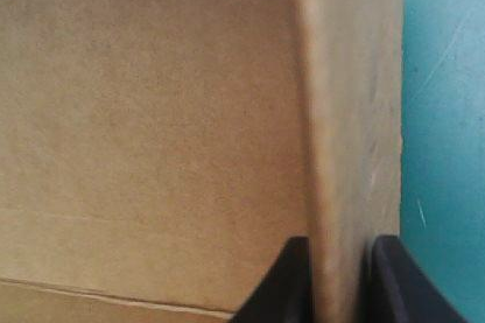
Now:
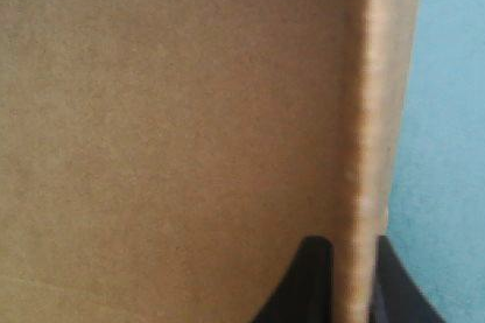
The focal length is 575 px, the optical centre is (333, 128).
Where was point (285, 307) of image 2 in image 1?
on the gripper
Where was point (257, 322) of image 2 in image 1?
on the gripper
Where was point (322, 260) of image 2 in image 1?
on the gripper
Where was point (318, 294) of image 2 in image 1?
on the gripper
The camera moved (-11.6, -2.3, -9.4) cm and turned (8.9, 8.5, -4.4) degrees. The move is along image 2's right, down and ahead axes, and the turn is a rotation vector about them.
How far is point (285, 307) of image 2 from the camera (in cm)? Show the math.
Same point in image 1: it moves with the camera, so can't triangulate
Estimated depth: about 8.9 cm
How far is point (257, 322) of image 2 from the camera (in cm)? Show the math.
Same point in image 1: it moves with the camera, so can't triangulate
Estimated depth: about 8.6 cm
